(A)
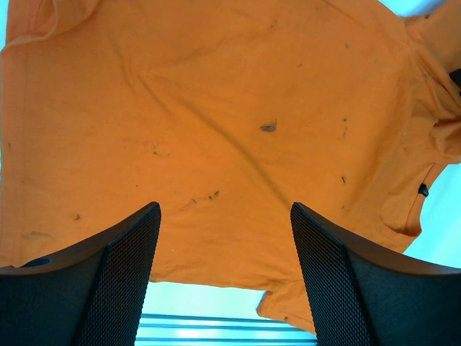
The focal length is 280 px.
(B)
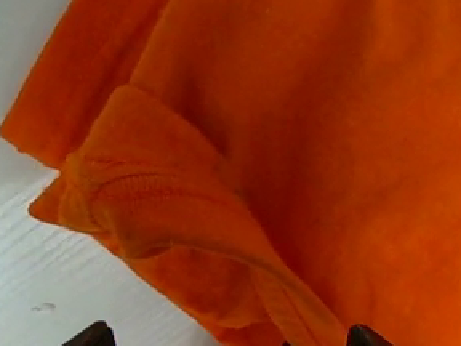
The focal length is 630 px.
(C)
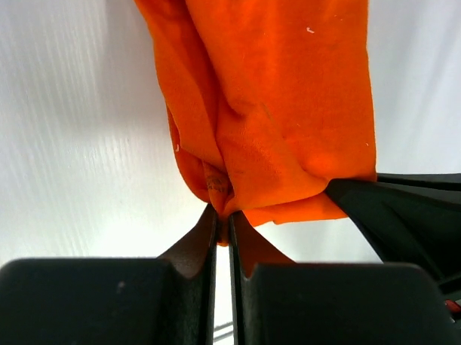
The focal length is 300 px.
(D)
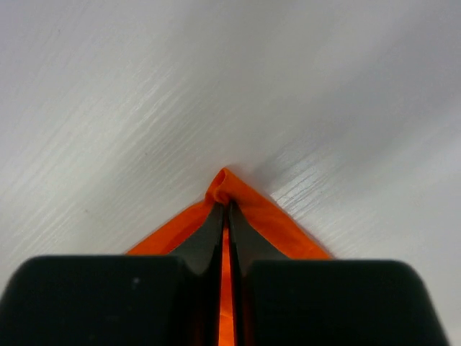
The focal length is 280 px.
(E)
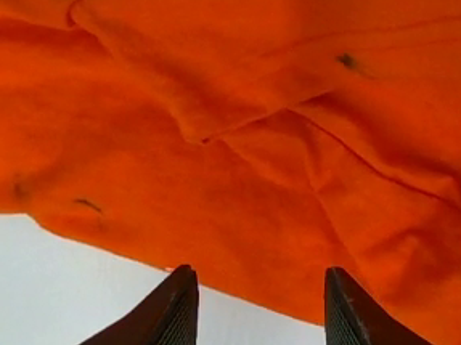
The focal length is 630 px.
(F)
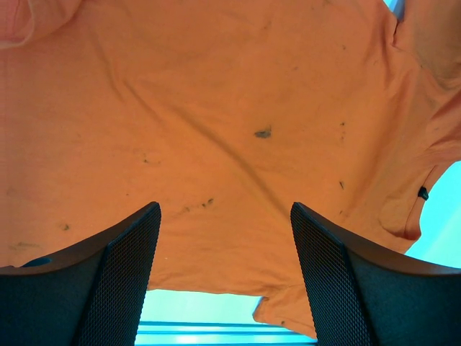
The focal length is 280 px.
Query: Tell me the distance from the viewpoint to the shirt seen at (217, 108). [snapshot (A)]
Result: 12.7 in.
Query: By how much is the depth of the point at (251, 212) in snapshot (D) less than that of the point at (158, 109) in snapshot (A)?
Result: 6.3 in.
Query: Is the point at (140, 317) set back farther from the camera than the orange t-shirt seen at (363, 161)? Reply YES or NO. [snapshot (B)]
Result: YES.
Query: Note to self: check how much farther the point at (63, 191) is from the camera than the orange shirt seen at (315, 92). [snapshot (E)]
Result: 2.1 in.
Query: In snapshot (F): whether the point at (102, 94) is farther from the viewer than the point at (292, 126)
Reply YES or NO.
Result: NO.
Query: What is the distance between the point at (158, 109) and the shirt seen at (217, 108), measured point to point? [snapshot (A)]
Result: 2.6 in.
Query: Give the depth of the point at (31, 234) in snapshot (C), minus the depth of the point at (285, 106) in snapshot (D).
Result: 2.7 in.
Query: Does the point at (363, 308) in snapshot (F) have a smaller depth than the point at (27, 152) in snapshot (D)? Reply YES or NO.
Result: YES.
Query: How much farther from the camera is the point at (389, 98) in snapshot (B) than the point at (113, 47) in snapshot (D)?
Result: 1.6 in.
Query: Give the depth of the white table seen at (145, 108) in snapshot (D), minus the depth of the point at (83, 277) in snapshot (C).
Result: 3.8 in.
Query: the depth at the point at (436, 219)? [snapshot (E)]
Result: 9.1 in.
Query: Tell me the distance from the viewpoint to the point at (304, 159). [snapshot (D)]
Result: 5.4 in.
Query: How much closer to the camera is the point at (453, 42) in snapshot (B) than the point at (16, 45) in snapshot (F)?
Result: 2.8 in.
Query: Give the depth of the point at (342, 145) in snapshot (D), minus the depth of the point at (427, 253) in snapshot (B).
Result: -1.6 in.
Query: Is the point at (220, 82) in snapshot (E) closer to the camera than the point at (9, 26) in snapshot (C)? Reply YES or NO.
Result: NO.
